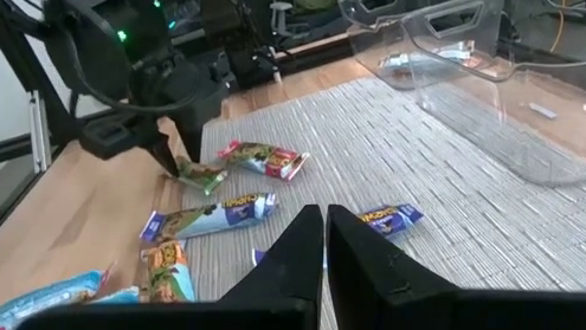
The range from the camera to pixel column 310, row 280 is 6.3 centimetres.
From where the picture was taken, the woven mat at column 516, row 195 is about 31.9 centimetres away.
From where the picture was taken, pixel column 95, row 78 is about 31.6 centimetres away.
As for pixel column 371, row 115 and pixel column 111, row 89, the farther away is pixel column 371, row 115.
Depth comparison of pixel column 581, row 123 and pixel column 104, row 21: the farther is pixel column 581, row 123.
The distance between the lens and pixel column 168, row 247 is 35.3 centimetres.
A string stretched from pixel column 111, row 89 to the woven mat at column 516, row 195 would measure 35.7 centimetres.
